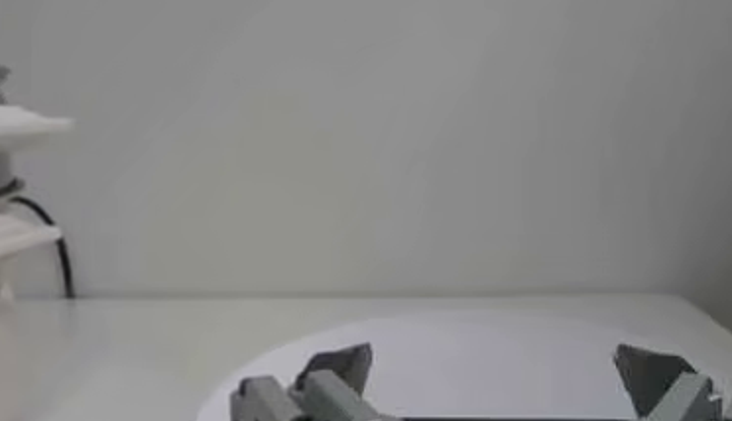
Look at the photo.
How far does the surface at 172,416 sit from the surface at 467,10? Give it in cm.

44.1

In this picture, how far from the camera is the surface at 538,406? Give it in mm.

423

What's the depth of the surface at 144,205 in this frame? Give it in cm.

68.7

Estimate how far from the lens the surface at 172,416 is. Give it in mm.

445

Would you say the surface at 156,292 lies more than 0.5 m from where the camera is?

yes

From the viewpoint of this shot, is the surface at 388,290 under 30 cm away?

no

